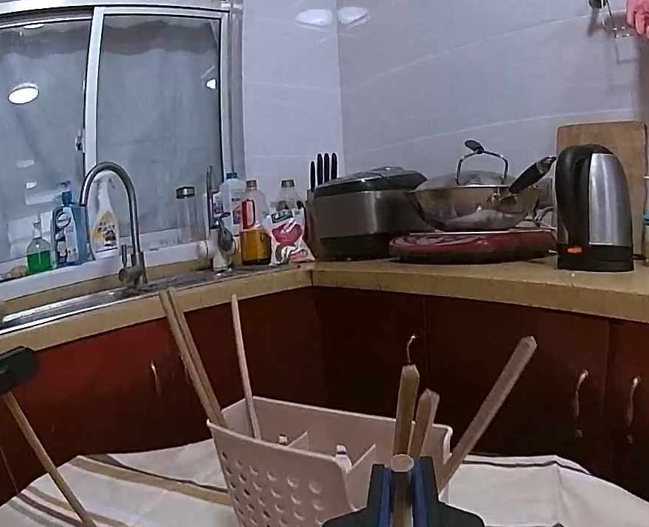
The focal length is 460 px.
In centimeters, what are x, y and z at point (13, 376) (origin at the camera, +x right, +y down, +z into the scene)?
(-17.6, 4.9, 20.7)

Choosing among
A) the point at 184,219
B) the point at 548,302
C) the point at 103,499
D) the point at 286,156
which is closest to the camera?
the point at 103,499

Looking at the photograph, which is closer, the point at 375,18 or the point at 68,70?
the point at 68,70

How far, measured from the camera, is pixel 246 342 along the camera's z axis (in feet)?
3.326

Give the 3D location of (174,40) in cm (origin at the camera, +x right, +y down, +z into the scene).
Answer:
(-64.2, -94.8, 167.1)

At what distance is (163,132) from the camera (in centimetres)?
165.9

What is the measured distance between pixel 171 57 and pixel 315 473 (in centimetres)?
183.1

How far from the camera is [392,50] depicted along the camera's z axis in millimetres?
1611

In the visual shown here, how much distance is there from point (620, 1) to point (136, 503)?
1453 mm

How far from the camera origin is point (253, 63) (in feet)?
5.435

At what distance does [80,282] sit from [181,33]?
42.83 inches

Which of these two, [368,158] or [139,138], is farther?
[368,158]

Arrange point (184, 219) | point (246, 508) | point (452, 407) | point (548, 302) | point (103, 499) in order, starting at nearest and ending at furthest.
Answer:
1. point (246, 508)
2. point (103, 499)
3. point (548, 302)
4. point (452, 407)
5. point (184, 219)

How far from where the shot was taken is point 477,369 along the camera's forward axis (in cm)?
73.2

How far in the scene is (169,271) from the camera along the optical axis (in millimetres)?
1463

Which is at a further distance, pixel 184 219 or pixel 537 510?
pixel 184 219

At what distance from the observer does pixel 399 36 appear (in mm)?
1575

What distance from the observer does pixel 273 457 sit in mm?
294

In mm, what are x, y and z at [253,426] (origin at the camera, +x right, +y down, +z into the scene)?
(-64, 137, 373)

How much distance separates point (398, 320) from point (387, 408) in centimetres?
21.0

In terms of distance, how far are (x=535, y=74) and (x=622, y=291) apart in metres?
0.904

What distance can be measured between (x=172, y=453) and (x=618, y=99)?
126.4cm

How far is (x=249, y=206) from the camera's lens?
1.446 meters
